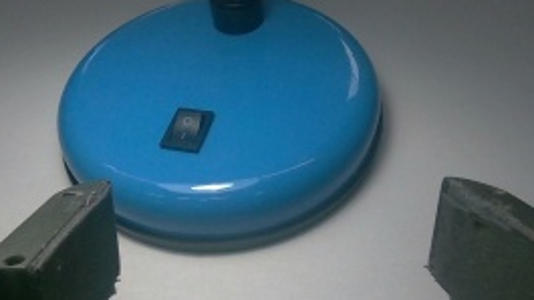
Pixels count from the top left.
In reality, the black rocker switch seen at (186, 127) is 1.4 cm wide.
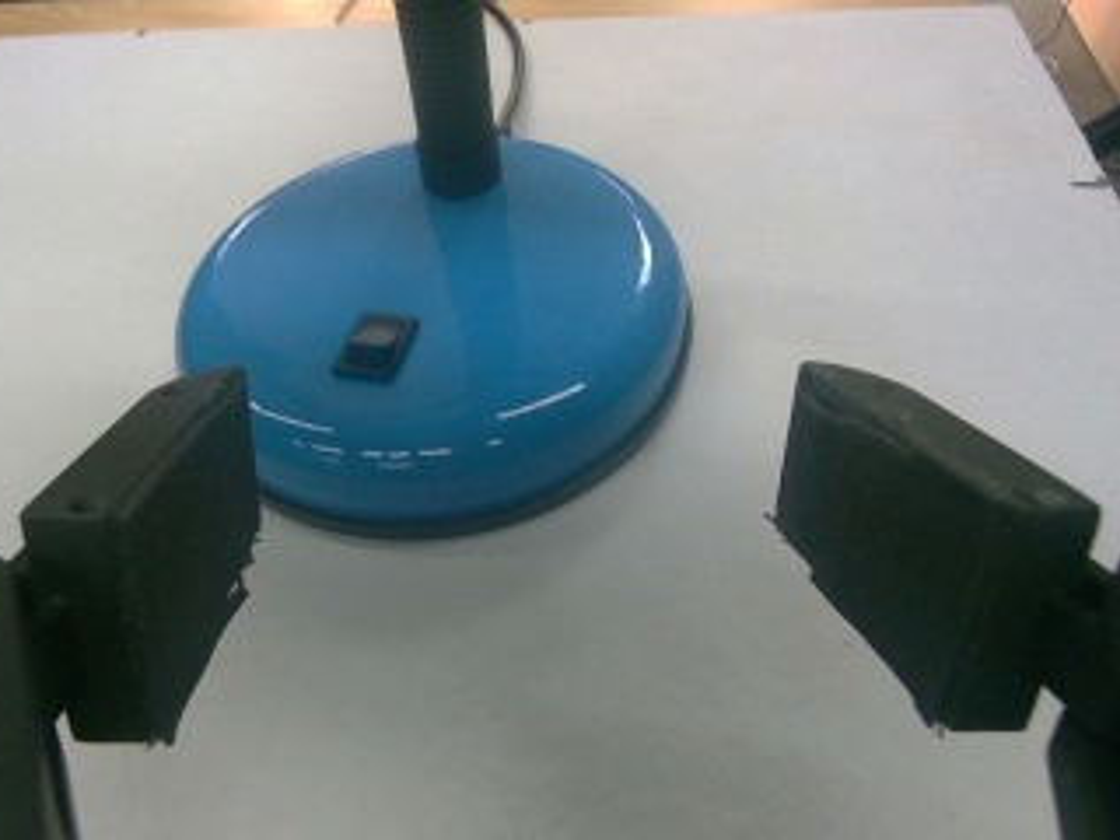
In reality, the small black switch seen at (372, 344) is 1.4 cm wide.
